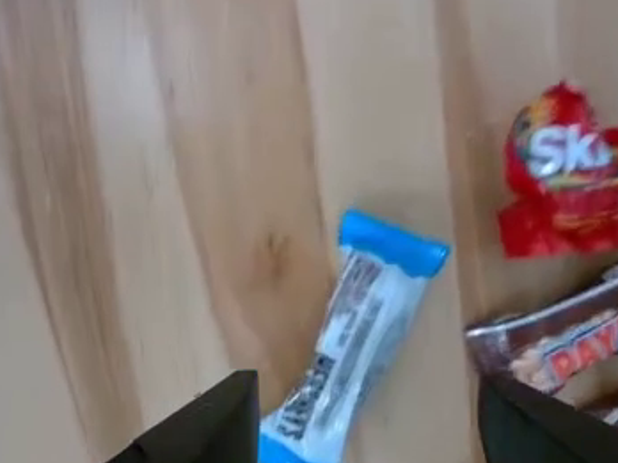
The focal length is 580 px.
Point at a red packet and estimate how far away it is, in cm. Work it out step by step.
Position in the image: (578, 172)
Edges: (574, 253), (587, 99)
Size in pixels = sqrt((587 - 574)^2 + (253 - 99)^2) = 155 px
Physical size ≈ 5.0 cm
Distance from the camera = focal length * physical size / size in pixels = 580 * 5.0 / 155 = 18.7 cm
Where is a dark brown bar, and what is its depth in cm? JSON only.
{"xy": [576, 334], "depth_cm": 20.1}
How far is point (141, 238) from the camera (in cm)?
16.5
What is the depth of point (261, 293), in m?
0.180
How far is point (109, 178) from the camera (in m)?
0.158
